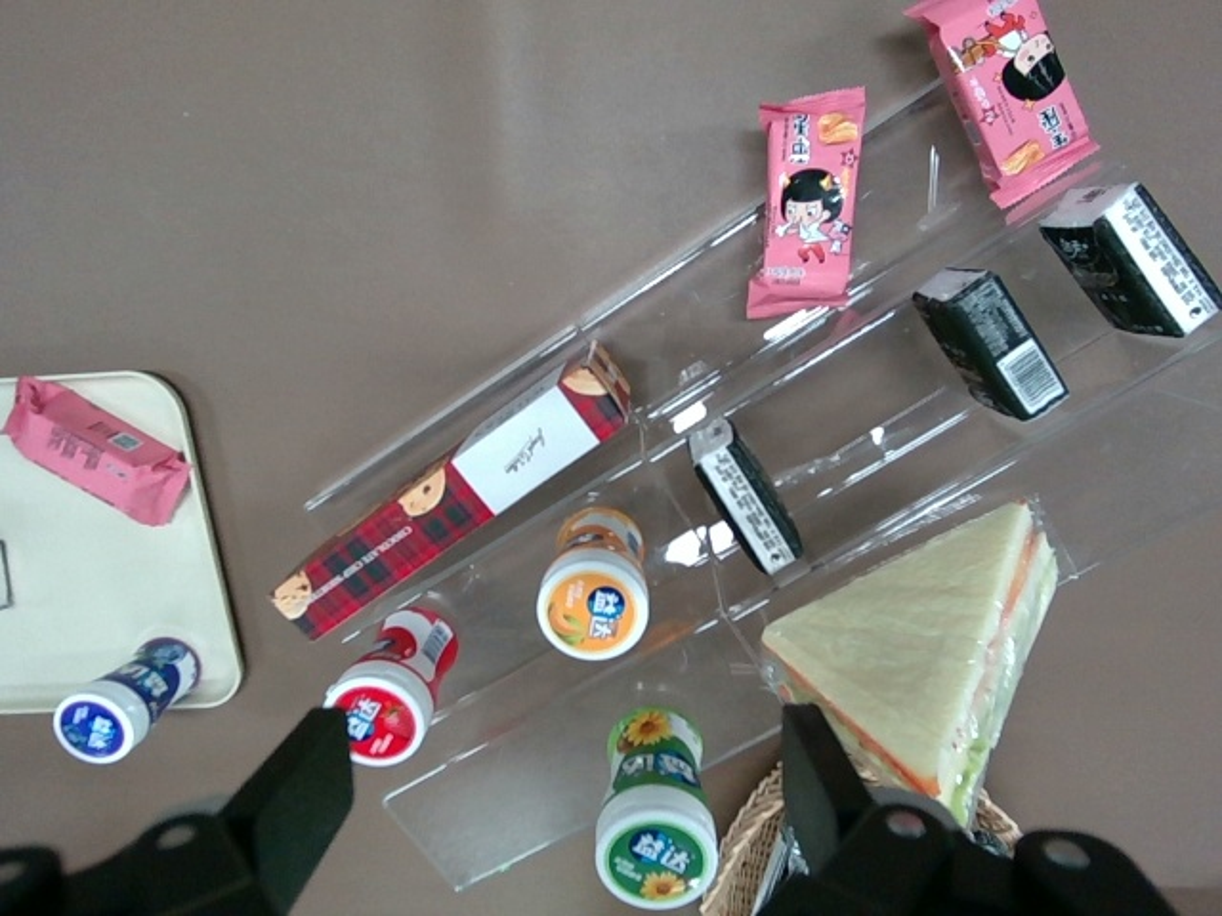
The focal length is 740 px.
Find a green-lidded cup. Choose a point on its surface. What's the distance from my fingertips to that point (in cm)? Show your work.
Where the fingertips would meet: at (573, 711), depth ≈ 15.5 cm
Green-lidded cup: at (653, 829), depth ≈ 31.9 cm
Ahead = object depth − fingertip depth = 31.9 − 15.5 = 16.4 cm
Right of the fingertips ≈ 2.5 cm
Down from the fingertips ≈ 10.8 cm
Distance = √(ahead² + right² + down²) = √(16.4² + 2.5² + 10.8²) = 19.8 cm
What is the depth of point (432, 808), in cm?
42.7
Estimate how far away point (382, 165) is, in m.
0.475
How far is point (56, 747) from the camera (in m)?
0.608
